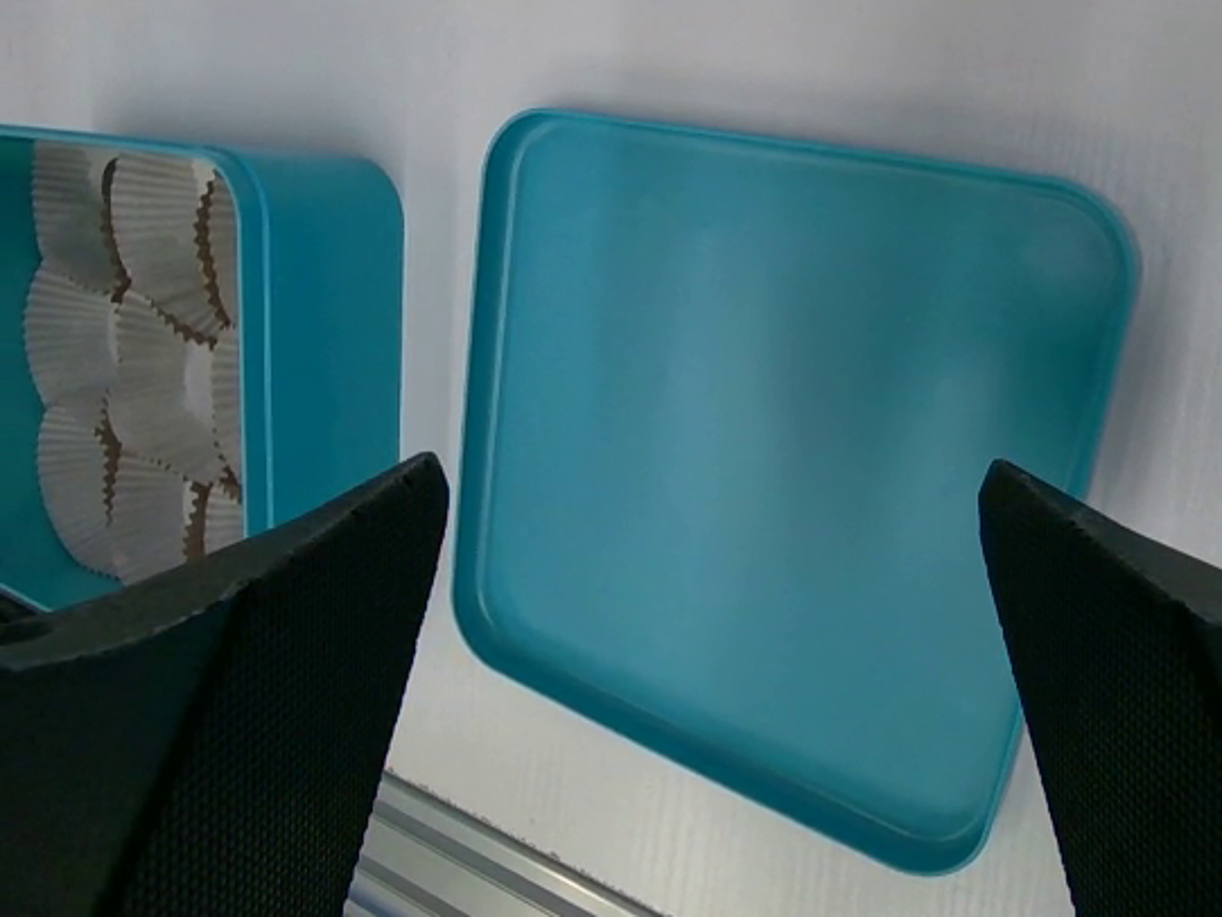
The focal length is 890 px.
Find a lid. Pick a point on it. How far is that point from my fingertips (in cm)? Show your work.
Where the fingertips would meet: pixel (709, 481), depth ≈ 14.9 cm
Lid: pixel (760, 353), depth ≈ 24.7 cm
Forward = object depth - fingertip depth = 24.7 - 14.9 = 9.8 cm
Right of the fingertips ≈ 1.2 cm
Down from the fingertips ≈ -2.4 cm
Distance = sqrt(forward^2 + right^2 + down^2) = sqrt(9.8^2 + 1.2^2 + (-2.4)^2) = 10.2 cm
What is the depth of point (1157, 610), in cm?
9.0
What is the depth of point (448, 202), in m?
0.29
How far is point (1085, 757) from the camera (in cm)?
10.7
